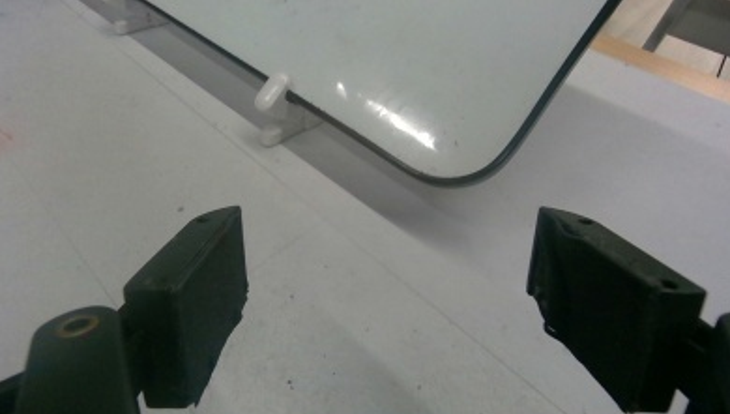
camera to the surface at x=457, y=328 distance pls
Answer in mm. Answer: I'd say 166 mm.
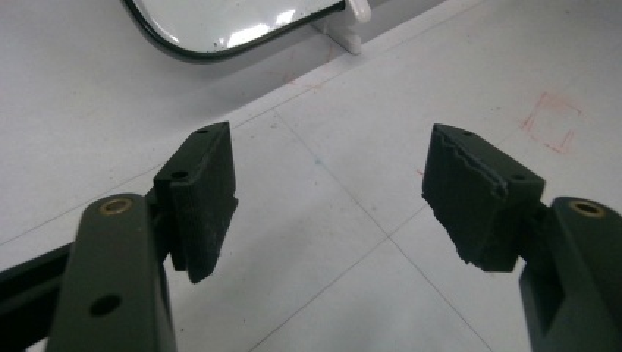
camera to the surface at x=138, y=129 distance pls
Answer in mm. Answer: I'd say 164 mm.
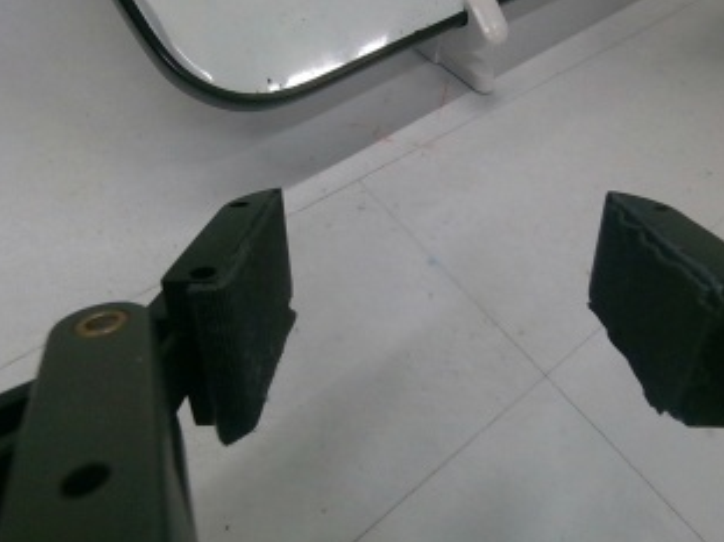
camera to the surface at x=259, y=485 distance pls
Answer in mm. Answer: I'd say 128 mm.
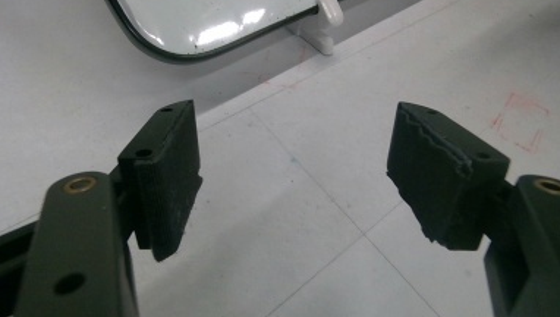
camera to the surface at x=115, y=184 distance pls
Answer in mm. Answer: I'd say 78 mm.
